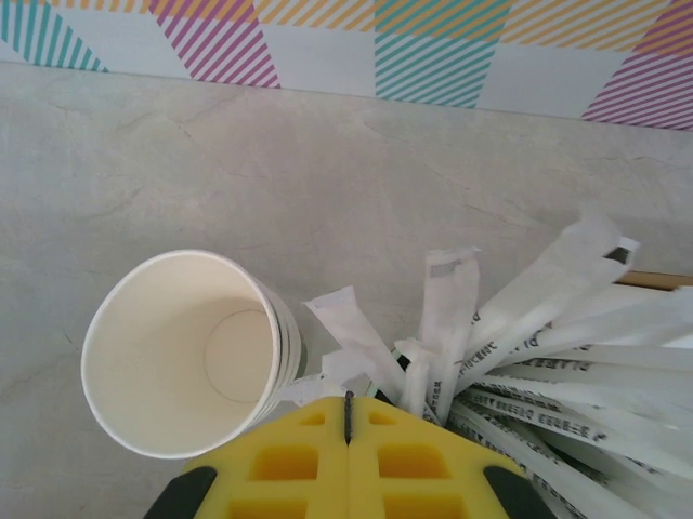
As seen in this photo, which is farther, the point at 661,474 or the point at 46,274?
the point at 46,274

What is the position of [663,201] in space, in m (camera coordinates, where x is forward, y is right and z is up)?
(0.338, 0.258, 0.048)

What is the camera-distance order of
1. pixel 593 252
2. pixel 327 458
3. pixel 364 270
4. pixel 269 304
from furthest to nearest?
pixel 364 270
pixel 269 304
pixel 593 252
pixel 327 458

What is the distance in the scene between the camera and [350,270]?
34.6 cm

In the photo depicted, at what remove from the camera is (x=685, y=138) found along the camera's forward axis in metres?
0.35

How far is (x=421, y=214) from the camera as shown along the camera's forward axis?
352 millimetres

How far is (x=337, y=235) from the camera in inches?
13.94

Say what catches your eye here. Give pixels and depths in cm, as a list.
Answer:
- white sticks [564, 323]: 16.2 cm

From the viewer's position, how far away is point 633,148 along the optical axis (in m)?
0.35

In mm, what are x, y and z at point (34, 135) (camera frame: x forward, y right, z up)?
(403, -294, 120)

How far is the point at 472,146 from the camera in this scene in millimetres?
363

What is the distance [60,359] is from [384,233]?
288 mm

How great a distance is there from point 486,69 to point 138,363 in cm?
31.2

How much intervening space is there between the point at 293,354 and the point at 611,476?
0.14 meters

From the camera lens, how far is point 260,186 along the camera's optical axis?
0.37 metres

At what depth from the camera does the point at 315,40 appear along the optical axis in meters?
0.33

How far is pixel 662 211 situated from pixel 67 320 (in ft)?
1.63

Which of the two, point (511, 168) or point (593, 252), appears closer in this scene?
point (593, 252)
